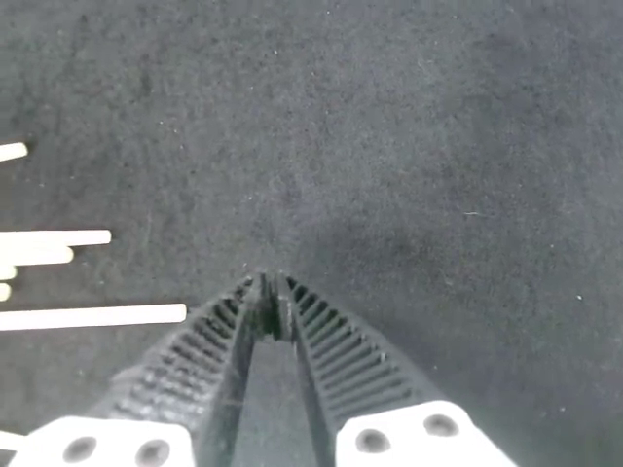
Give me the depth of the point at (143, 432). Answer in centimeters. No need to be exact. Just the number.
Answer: 7
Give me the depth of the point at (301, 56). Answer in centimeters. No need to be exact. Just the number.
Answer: 16
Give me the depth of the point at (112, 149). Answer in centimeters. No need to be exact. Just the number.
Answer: 16
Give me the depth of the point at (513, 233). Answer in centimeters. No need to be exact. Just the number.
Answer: 16
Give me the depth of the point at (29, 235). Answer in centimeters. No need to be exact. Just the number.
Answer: 15
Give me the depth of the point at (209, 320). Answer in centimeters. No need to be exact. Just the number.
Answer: 11
